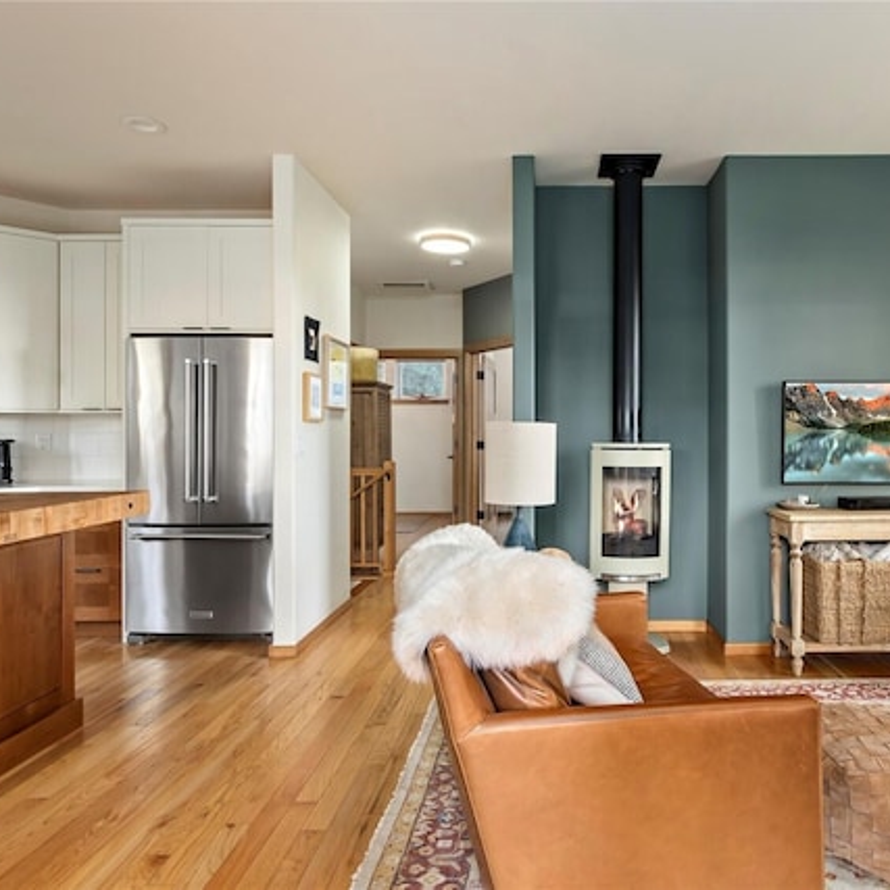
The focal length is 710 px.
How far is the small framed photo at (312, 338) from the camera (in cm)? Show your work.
Opposite edges: (311, 316), (311, 361)
Physical size ≈ 26.9 cm
Size in the image = 361 − 316 = 45 px
Distance = focal length × physical size ÷ size in the image = 710 × 26.9 ÷ 45 = 424.4 cm
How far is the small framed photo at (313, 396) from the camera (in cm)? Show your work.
Opposite edges: (312, 371), (312, 422)
Physical size ≈ 30.1 cm
Size in the image = 422 − 371 = 51 px
Distance = focal length × physical size ÷ size in the image = 710 × 30.1 ÷ 51 = 419.0 cm
